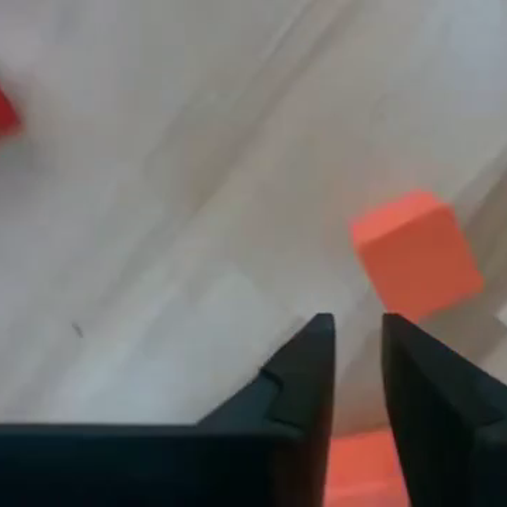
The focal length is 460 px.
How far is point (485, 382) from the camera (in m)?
0.072
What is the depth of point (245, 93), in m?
0.146
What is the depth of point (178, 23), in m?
0.139
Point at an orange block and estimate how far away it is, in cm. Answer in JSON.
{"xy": [411, 245], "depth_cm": 13.5}
